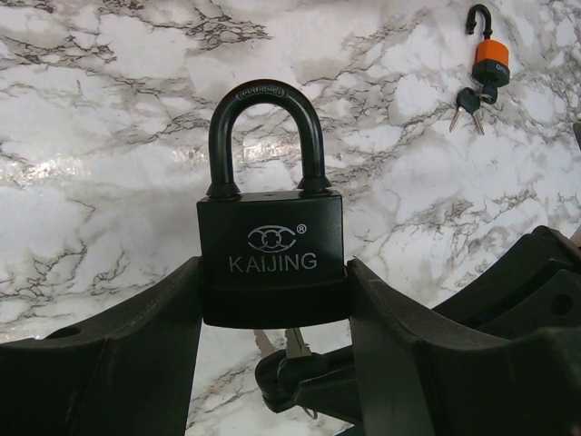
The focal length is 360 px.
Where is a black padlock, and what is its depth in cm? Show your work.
Location: (273, 263)
Endpoints: (261, 79), (277, 328)
Span in pixels = √((277 - 261)² + (328 - 79)²) = 250 px
Actual span ≈ 8.9 cm
Depth = focal length × actual span / span in pixels = 360 × 8.9 / 250 = 12.8 cm
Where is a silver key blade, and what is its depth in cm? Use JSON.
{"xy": [297, 349], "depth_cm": 16.3}
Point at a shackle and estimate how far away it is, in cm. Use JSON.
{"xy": [252, 93], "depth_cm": 12.3}
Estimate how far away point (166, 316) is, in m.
0.098
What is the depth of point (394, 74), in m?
0.360
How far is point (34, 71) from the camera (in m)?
0.220
